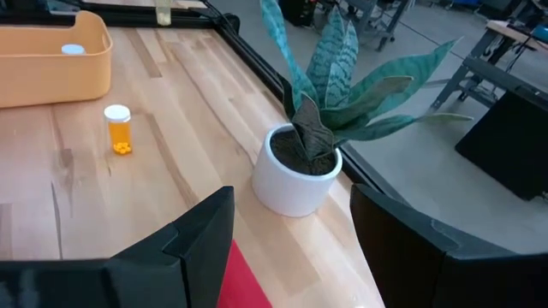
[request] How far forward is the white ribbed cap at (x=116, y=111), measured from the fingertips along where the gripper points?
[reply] 214 mm
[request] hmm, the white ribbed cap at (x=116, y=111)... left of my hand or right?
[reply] Left
